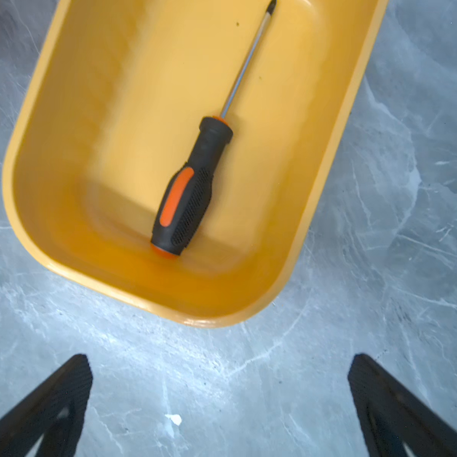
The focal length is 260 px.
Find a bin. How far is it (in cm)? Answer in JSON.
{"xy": [53, 166], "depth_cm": 16.2}
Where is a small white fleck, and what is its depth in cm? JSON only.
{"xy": [173, 419], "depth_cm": 20.6}
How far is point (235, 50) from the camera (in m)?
0.203
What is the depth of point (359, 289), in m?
0.206
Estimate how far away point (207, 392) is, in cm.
20.6
